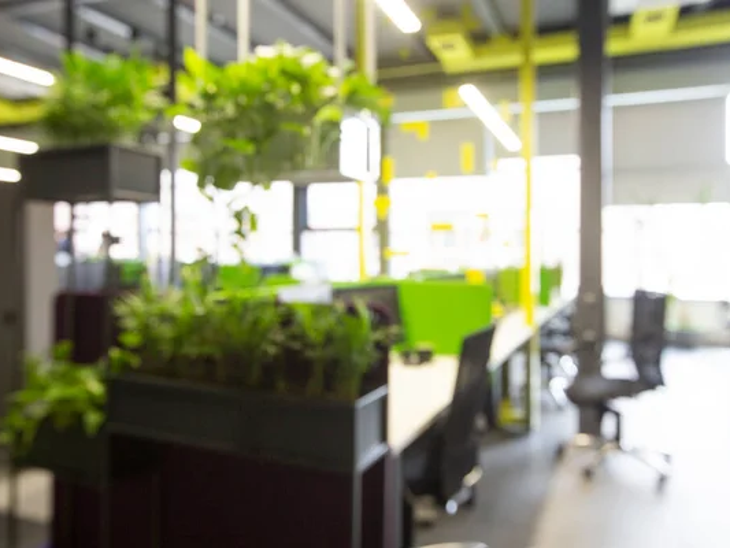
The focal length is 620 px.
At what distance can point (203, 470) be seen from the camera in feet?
7.10

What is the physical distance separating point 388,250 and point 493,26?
102 inches

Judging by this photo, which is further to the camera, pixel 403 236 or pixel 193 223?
pixel 403 236

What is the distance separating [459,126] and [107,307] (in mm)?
7851

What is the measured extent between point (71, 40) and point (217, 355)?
3530 mm

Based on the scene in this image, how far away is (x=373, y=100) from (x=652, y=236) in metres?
8.25

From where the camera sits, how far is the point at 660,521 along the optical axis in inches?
127

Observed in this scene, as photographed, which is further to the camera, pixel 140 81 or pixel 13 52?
pixel 13 52

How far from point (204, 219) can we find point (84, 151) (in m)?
0.82

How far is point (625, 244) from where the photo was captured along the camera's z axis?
29.8 ft

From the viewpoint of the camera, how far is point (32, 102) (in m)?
9.13

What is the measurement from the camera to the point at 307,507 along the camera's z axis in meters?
1.96

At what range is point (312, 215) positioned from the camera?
10306 mm

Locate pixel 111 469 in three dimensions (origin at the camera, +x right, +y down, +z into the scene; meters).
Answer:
(-0.81, 0.63, 1.97)

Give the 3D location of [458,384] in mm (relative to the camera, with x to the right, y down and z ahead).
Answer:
(356, 422, 2366)

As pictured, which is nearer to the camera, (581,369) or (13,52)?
(581,369)

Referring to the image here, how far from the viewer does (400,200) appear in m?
9.84

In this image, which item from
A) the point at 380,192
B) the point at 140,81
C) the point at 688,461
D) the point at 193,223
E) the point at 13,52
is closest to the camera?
the point at 193,223

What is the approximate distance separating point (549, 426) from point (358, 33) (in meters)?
3.35

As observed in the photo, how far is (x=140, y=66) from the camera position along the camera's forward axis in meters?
2.27

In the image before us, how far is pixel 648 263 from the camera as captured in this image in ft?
29.2

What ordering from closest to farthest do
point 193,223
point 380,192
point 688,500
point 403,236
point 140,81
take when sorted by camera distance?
point 193,223, point 140,81, point 688,500, point 380,192, point 403,236

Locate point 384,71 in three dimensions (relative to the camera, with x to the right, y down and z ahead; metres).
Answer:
(0.23, -2.43, 7.41)
